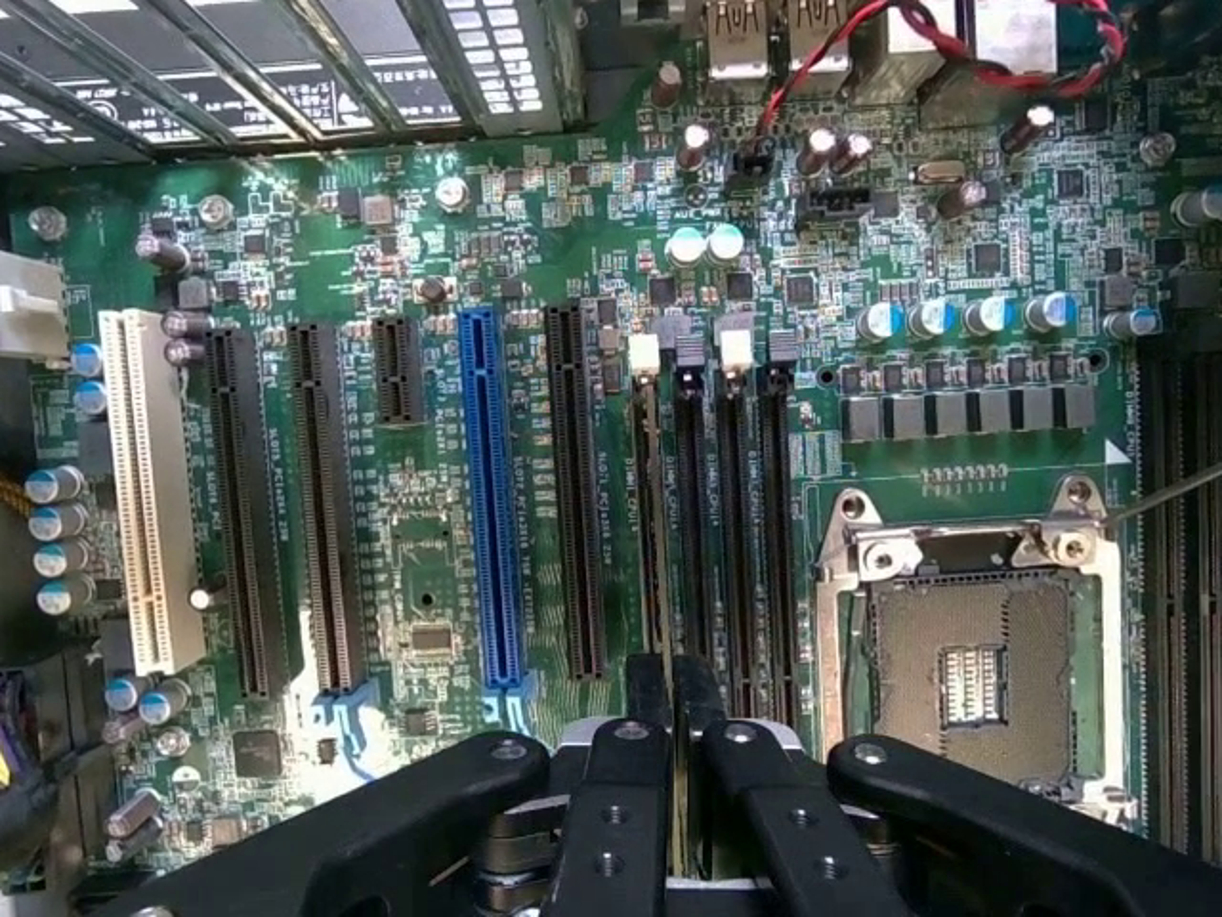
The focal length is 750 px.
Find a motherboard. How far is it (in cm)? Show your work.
Pixel: (422, 434)
Opposite edges: (39, 472), (1138, 427)
Size in the image = √((1138 − 39)² + (472 − 427)²) = 1100 px
Actual size ≈ 27.1 cm
Distance from the camera = focal length × actual size ÷ size in the image = 750 × 27.1 ÷ 1100 = 18.5 cm
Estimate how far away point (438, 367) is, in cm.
18.7
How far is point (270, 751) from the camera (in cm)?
19.3
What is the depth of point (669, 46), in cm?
17.6
